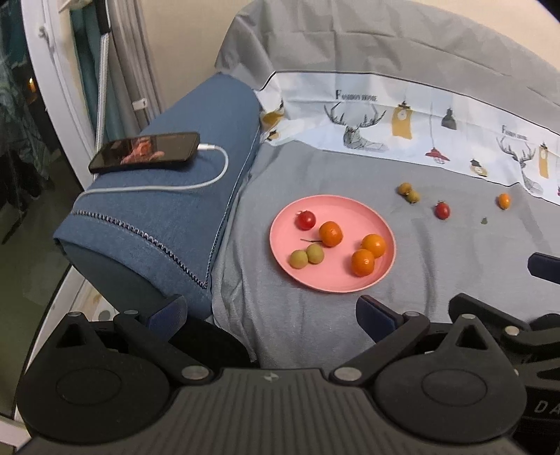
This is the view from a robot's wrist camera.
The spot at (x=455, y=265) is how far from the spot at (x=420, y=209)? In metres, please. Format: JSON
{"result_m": 0.149}

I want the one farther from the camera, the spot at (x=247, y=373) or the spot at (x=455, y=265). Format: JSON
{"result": "spot at (x=455, y=265)"}

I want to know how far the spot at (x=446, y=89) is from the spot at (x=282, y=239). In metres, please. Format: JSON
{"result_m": 0.702}

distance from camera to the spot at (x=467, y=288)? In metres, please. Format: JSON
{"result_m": 0.334}

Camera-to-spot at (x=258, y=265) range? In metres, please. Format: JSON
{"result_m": 0.383}

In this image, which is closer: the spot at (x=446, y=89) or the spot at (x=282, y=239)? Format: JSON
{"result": "spot at (x=282, y=239)"}

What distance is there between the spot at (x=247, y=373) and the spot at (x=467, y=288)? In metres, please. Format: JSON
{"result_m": 0.429}

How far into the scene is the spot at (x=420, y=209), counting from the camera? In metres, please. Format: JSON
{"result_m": 0.472}

